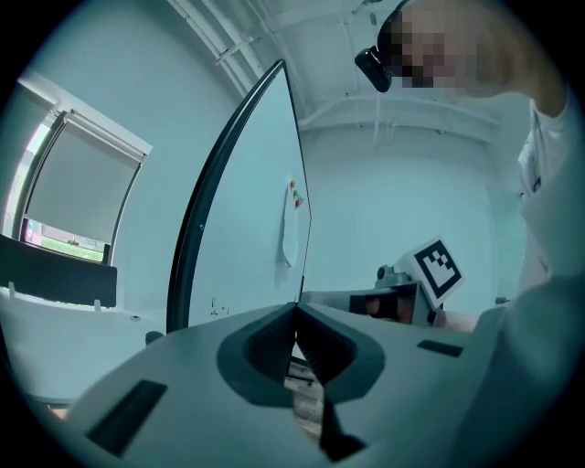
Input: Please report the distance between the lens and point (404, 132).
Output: Somewhere near 158 centimeters.
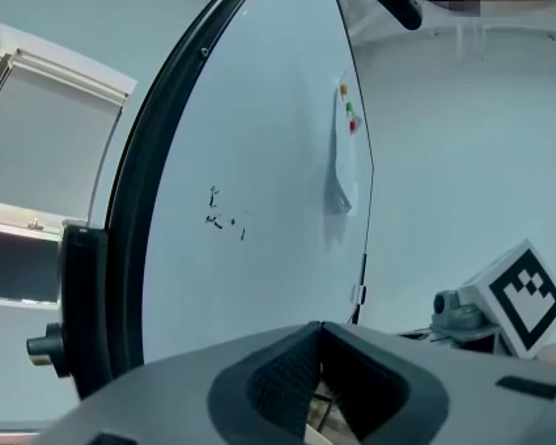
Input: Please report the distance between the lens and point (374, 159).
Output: Somewhere near 136 centimeters.
